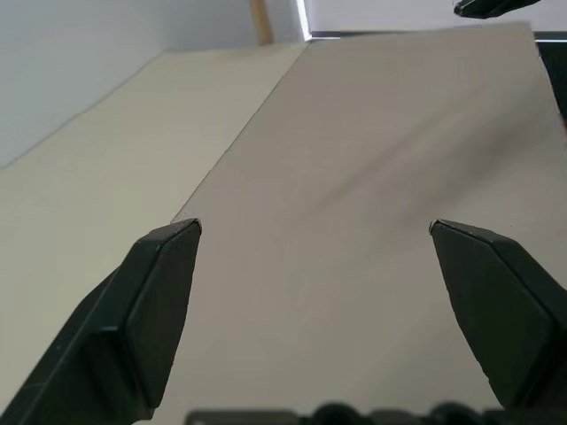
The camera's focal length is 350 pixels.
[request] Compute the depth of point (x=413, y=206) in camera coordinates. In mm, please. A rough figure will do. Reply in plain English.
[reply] It's 315 millimeters away.
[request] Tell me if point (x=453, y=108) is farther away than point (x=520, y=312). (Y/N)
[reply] Y
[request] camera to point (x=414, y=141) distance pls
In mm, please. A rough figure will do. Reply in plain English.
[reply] 388 millimeters, roughly.
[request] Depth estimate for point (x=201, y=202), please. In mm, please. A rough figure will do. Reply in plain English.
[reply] It's 399 millimeters away.
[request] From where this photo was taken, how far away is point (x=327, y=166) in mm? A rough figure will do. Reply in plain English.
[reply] Looks like 391 millimeters.
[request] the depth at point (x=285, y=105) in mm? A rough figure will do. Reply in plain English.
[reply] I'd estimate 530 millimeters.
